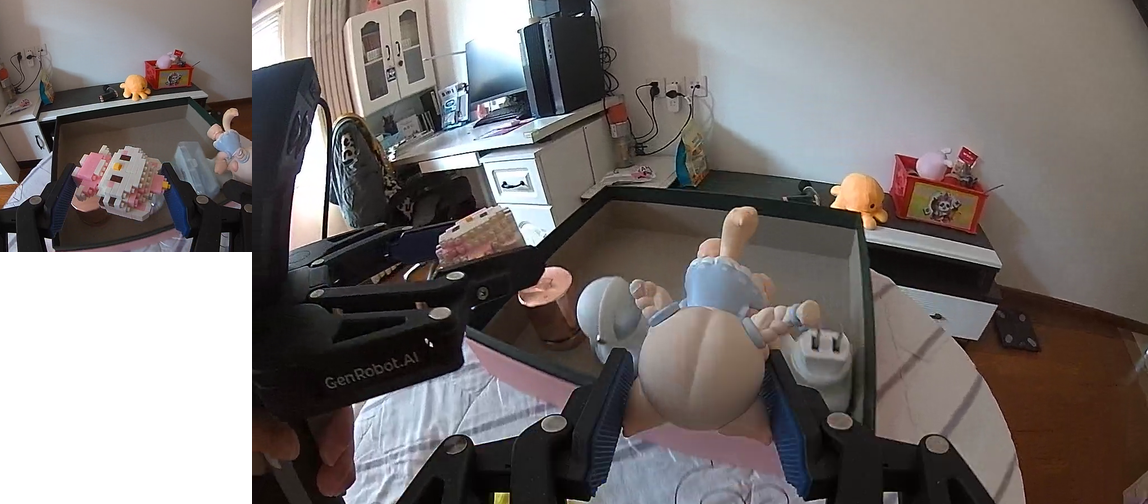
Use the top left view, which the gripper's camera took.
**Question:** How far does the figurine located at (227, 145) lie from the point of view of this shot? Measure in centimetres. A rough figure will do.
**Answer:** 14 cm.

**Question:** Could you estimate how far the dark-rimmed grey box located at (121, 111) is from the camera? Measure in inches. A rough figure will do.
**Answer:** 13 in.

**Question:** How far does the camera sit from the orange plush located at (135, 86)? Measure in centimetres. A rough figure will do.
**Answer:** 107 cm.

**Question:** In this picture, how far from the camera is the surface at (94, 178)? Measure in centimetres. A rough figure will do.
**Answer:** 10 cm.

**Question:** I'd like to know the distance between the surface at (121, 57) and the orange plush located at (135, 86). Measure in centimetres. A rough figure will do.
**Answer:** 32 cm.

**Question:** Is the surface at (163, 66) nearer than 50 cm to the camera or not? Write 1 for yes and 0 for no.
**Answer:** 0

